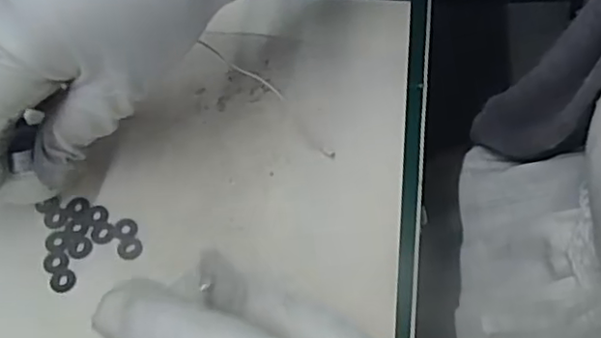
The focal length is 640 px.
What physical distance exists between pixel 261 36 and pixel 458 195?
0.18 meters

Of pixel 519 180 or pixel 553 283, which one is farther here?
pixel 519 180

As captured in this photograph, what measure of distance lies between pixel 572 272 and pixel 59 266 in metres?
0.24

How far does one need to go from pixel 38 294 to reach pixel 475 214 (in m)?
0.26

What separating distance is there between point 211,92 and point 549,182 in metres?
0.20

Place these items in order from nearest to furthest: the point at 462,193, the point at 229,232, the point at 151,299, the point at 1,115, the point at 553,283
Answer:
1. the point at 151,299
2. the point at 1,115
3. the point at 229,232
4. the point at 553,283
5. the point at 462,193

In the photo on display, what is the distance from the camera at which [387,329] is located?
0.819 ft

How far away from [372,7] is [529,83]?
98mm

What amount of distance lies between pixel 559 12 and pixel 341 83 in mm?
1009

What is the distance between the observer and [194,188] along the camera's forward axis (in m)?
0.30

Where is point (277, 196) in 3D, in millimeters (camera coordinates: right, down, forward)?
(-11, 13, 298)

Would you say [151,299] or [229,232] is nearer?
[151,299]

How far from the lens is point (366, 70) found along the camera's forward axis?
1.110ft

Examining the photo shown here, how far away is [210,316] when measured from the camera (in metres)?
0.20

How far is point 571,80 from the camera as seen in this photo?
324 millimetres

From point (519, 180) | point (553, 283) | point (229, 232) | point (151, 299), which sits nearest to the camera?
point (151, 299)

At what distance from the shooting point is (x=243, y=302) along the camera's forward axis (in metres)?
0.22

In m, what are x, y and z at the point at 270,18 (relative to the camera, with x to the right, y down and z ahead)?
(-0.017, -0.085, 0.362)

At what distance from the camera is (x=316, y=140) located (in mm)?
313

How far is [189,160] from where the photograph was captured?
31.2 cm

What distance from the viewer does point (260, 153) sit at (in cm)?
31.1

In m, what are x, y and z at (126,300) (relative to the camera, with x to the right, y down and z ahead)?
(-0.058, 0.044, 0.212)

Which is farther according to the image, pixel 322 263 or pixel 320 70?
pixel 320 70
